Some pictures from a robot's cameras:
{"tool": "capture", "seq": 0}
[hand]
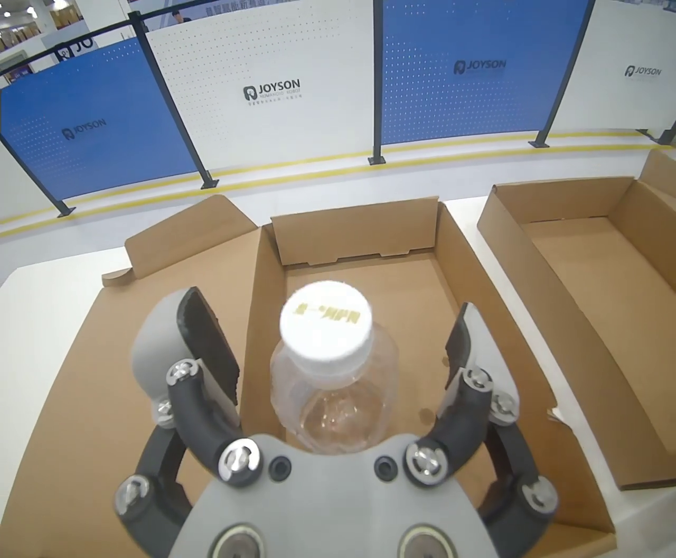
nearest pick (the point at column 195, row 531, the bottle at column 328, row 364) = the point at column 195, row 531
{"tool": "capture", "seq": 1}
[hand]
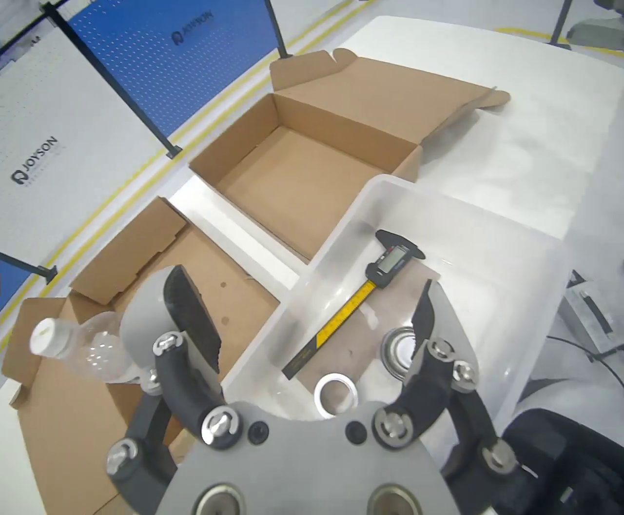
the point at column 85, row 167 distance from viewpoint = 1671 mm
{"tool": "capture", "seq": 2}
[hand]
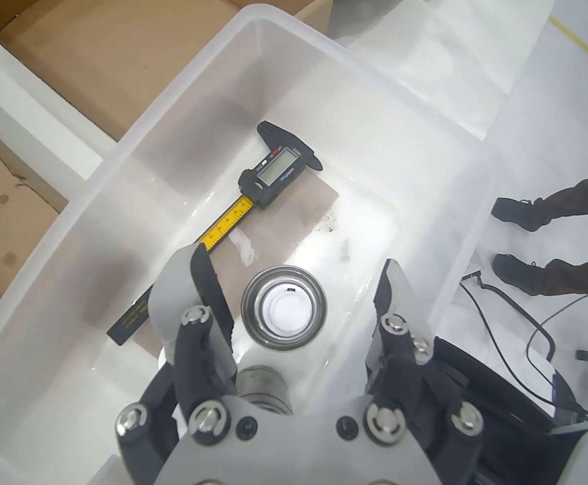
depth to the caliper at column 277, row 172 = 219 mm
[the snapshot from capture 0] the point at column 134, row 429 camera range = 201 mm
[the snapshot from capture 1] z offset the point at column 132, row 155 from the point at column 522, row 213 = 1571 mm
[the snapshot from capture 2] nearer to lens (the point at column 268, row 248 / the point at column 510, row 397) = the point at column 268, row 248
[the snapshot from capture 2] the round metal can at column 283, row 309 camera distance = 211 mm
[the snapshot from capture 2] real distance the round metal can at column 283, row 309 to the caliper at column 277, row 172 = 123 mm
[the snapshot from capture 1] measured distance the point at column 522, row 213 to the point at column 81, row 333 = 510 mm
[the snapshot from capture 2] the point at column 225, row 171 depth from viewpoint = 231 mm
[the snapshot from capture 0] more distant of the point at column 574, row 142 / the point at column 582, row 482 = the point at column 574, row 142
